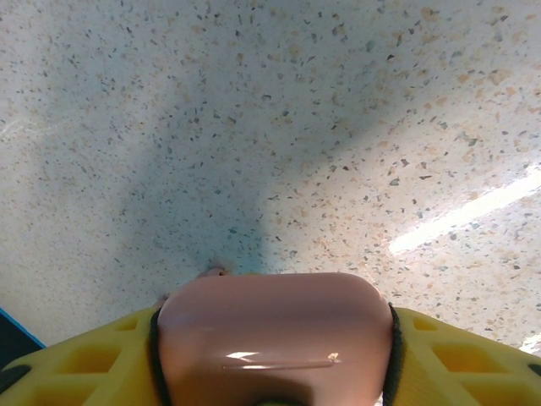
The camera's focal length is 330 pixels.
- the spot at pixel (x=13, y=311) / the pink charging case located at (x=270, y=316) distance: 596 mm
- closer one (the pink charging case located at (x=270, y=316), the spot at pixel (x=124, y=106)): The pink charging case located at (x=270, y=316)
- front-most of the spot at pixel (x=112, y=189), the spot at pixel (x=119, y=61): The spot at pixel (x=119, y=61)
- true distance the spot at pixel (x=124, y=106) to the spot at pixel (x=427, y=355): 180 mm
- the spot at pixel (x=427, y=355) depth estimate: 65 mm
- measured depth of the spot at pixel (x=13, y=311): 500 mm
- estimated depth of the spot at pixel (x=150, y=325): 80 mm
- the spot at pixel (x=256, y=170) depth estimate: 165 mm
